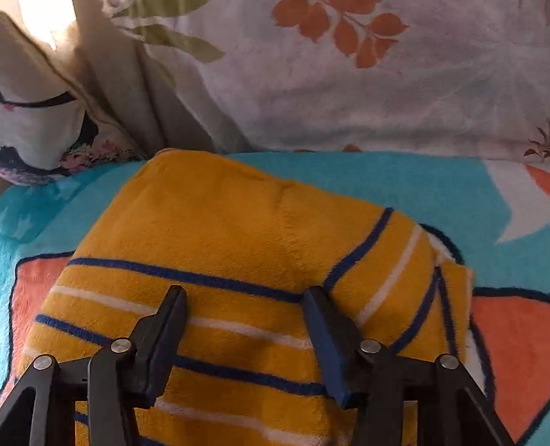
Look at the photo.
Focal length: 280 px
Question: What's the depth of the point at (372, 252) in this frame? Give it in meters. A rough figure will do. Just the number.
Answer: 0.12

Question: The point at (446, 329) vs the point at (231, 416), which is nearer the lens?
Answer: point at (231, 416)

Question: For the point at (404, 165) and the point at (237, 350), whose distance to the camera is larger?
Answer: point at (404, 165)

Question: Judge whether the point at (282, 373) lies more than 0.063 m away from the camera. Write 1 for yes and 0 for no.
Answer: 1

